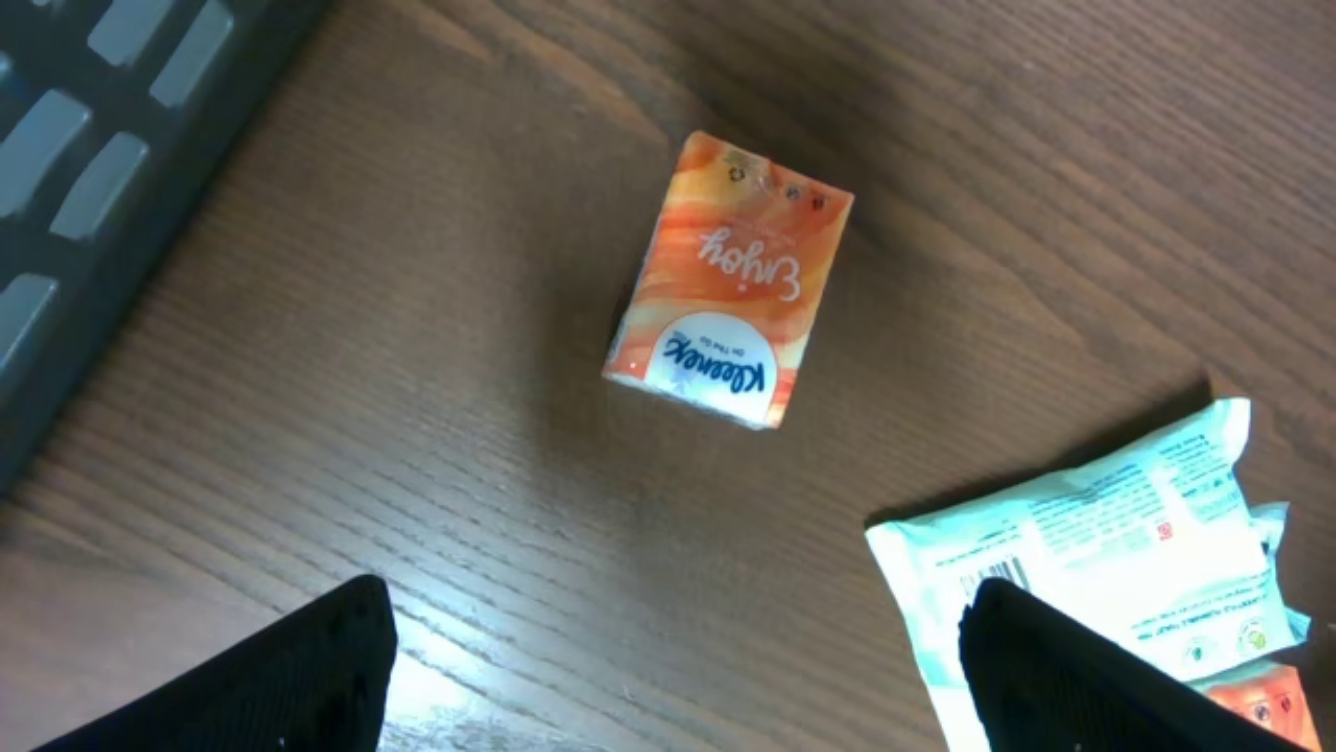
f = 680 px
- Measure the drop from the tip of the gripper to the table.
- approx. 119 mm
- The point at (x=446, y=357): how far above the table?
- approx. 0 mm
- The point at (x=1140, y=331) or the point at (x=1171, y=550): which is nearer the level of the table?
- the point at (x=1140, y=331)
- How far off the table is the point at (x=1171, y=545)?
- approx. 26 mm
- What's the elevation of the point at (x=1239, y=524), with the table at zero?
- approx. 27 mm
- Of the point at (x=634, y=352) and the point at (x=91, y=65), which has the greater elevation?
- the point at (x=91, y=65)
